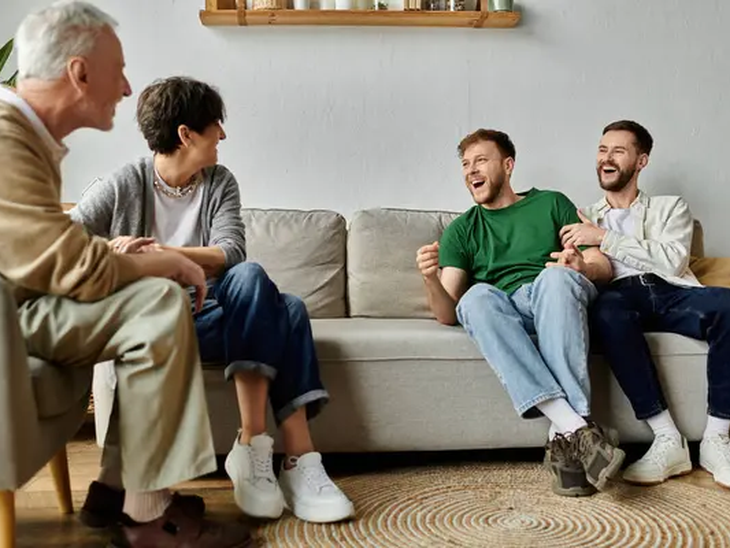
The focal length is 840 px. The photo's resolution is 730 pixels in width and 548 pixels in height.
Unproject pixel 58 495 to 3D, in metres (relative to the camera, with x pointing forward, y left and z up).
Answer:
(1.88, 0.68, -0.49)

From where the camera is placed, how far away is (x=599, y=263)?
7.73ft

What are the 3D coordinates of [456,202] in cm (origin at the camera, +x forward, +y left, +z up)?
(306, -34, 26)

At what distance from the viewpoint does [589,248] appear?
2398 millimetres

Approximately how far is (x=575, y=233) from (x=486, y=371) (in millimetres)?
515

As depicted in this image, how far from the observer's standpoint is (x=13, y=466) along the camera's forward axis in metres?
1.37

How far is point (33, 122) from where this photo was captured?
4.81ft

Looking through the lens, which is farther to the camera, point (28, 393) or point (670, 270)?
point (670, 270)

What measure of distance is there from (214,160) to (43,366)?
73cm

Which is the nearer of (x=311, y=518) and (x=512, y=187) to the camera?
(x=311, y=518)

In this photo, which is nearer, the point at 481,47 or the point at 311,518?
the point at 311,518

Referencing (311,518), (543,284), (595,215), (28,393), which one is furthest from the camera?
(595,215)

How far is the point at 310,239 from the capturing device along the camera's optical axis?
274cm

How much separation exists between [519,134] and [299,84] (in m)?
0.82

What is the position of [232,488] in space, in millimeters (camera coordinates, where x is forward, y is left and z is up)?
(2070, 327, -528)

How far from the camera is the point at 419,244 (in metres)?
2.75

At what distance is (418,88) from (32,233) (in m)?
1.92

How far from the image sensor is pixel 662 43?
306 cm

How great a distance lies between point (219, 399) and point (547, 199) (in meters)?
1.12

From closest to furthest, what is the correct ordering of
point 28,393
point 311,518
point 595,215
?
point 28,393 < point 311,518 < point 595,215

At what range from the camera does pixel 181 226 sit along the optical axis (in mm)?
2059

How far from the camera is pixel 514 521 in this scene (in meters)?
1.82

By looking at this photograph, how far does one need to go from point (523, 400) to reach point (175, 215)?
960mm
